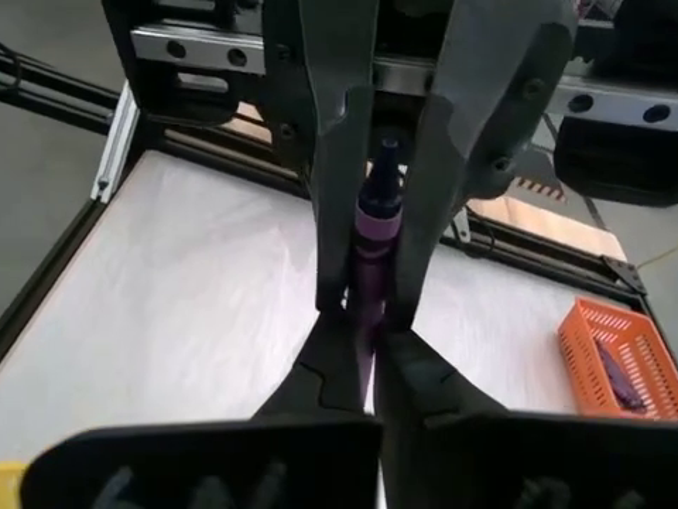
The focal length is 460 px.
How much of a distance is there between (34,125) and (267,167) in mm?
1455

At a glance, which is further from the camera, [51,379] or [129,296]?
[129,296]

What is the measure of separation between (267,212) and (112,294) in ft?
0.720

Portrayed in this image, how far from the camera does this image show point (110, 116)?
1.825 feet

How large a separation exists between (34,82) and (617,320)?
800 mm

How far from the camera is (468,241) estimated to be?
640mm

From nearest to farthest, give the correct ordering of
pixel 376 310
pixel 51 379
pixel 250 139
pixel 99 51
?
pixel 376 310, pixel 51 379, pixel 250 139, pixel 99 51

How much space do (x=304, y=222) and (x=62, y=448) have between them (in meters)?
0.560

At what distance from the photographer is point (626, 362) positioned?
1.967 feet

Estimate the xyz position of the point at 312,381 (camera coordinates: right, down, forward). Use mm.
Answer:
(-4, 19, 69)

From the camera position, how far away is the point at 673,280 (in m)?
2.400

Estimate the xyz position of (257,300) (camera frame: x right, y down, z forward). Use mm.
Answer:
(-87, 49, 482)

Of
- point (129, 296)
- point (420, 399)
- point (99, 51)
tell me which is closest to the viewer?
point (420, 399)

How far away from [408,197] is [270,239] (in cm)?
44.9

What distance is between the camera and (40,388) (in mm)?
345

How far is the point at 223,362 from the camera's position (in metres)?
0.420

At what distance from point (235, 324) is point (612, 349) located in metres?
0.492

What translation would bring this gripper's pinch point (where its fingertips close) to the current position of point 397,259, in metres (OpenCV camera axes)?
(0.008, -0.018, 0.002)

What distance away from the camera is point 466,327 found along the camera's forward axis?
0.562m

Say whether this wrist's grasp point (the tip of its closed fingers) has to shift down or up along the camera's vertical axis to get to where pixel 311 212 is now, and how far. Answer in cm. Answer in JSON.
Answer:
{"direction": "up", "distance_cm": 7.5}

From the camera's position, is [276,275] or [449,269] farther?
[449,269]

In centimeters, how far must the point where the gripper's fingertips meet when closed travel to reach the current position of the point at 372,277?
1.4

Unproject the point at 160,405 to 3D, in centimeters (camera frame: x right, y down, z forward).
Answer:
(-15.0, 12.6, 37.3)

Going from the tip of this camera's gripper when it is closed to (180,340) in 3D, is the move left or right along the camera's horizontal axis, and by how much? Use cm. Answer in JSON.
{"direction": "left", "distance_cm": 15.5}

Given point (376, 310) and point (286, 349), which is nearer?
point (376, 310)

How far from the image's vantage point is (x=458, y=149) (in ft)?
0.371

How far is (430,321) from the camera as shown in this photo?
548 millimetres
